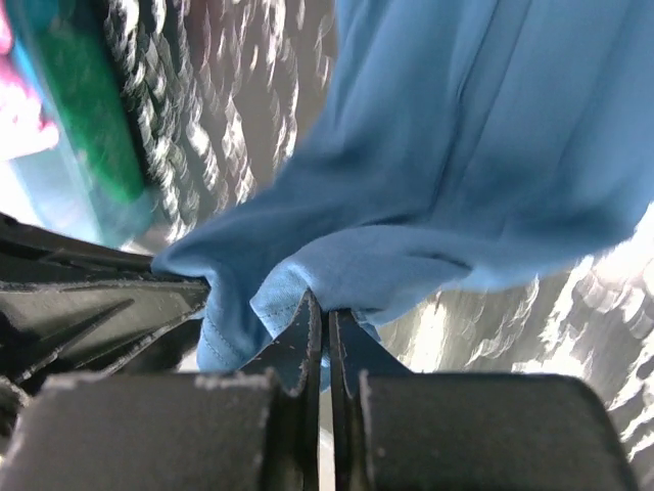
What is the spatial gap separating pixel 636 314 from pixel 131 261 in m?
0.263

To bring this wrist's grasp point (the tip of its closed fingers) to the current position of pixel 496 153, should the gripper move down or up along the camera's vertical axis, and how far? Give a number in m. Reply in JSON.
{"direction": "up", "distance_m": 0.072}

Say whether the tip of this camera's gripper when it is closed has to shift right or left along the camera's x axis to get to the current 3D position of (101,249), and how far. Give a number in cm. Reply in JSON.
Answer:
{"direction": "left", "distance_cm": 10.1}

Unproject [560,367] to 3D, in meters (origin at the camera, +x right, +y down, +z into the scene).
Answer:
(0.151, 0.077, 0.260)

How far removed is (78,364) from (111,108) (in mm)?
379

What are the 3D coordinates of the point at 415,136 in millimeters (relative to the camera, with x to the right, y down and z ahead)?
(50, -67, 237)

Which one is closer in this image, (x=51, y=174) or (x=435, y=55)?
(x=435, y=55)

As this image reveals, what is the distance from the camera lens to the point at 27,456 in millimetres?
30

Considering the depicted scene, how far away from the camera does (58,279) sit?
0.504 feet

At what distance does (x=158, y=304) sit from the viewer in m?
0.177

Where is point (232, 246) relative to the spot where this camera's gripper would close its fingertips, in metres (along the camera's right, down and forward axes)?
(-0.046, -0.021, 0.045)

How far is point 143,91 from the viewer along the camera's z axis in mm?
422

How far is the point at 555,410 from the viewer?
0.032 meters

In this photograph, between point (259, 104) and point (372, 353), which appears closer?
point (372, 353)

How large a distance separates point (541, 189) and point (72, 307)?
230 mm

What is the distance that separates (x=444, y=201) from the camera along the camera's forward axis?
0.794ft

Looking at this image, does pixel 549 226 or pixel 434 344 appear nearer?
pixel 549 226

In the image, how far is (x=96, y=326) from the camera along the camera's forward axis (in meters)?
0.167

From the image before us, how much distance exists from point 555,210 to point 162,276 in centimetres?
20.0

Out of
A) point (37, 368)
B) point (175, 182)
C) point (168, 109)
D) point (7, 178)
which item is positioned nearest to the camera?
point (37, 368)

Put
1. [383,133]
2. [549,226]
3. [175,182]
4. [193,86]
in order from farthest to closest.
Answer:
[175,182], [193,86], [383,133], [549,226]

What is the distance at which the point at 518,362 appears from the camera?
27.9 cm

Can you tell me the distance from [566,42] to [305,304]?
17.2 centimetres

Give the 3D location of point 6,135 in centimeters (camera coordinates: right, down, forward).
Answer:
(-36.1, -12.7, 44.0)

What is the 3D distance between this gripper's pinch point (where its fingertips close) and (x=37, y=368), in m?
0.119

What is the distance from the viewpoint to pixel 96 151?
0.453m

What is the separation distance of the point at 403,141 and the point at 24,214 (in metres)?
0.639
